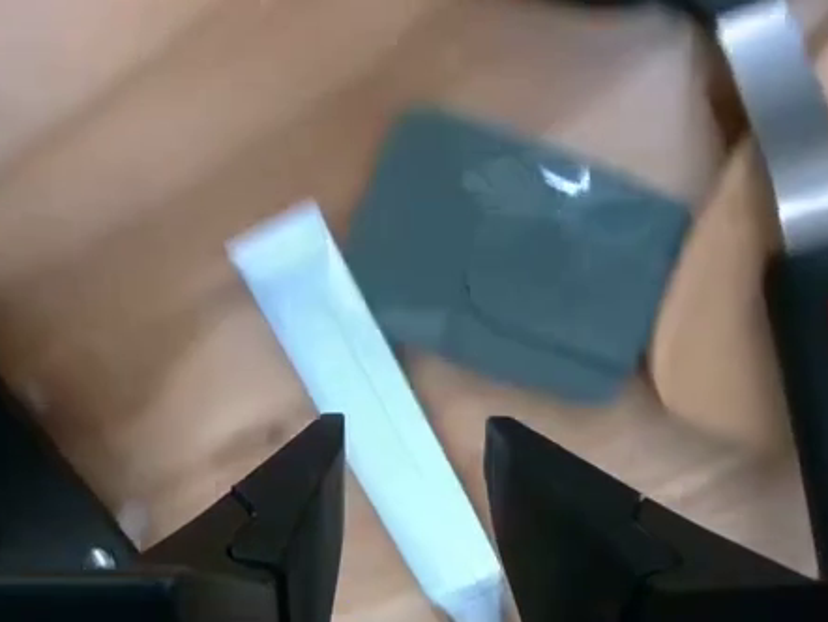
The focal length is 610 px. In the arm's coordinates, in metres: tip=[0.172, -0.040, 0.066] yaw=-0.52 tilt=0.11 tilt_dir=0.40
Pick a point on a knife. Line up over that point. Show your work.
Knife: pixel (360, 405)
Going straight down, the gripper lands at: (372, 342)
Offset right in the image ≈ -0.003 m
Offset up in the image ≈ -0.021 m
Image right, in the arm's axes = (cos(yaw), sin(yaw)) = (cos(-0.52), sin(-0.52)) = (0.868, -0.497)
Image up, in the arm's axes = (-sin(yaw), cos(yaw)) = (0.497, 0.868)
Move = offset right · image right + offset up · image up = -0.003 · (0.868, -0.497) + (-0.021) · (0.497, 0.868) = (-0.013, -0.017) m
Goal = tip + move = (0.172, -0.040) + (-0.013, -0.017) = (0.159, -0.057) m
Distance to move = √((-0.013)² + (-0.017)²) = 0.021 m
Lined up to begin with (within 0.02 m)? 0.021 ≥ 0.02, so no
